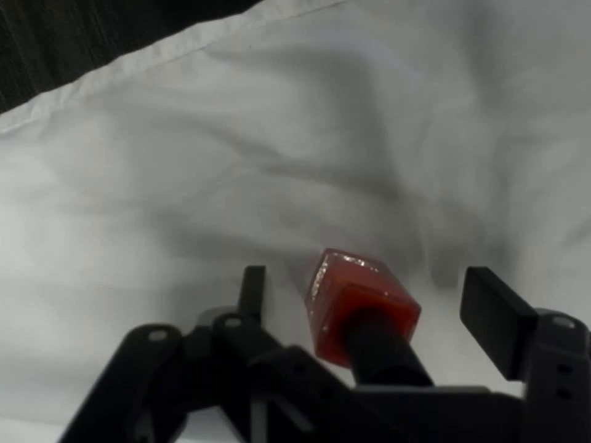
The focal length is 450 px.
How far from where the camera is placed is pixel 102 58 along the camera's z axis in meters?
0.978

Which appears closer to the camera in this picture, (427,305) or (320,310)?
(320,310)

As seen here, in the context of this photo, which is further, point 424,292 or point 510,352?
point 424,292

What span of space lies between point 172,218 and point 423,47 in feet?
0.365

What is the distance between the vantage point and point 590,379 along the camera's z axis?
91mm

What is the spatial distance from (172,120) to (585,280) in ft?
0.565

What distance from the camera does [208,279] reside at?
177mm

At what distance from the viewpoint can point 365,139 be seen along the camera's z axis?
168mm

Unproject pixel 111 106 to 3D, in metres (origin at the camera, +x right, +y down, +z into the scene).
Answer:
(-0.066, -0.042, 0.162)

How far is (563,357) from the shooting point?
0.098 meters

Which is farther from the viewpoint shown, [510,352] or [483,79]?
[483,79]

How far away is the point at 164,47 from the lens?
6.22 inches

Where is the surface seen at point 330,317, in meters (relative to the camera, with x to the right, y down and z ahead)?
(0.010, 0.029, 0.136)

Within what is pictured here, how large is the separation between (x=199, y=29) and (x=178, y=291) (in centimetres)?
9.8

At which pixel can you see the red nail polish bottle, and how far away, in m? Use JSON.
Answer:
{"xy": [345, 292], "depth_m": 0.135}

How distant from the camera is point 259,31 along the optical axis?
0.159 metres

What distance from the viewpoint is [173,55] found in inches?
6.25

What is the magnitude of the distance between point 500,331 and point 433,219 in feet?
0.172

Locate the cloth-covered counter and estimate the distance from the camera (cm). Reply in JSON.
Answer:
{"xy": [71, 221], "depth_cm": 17.0}
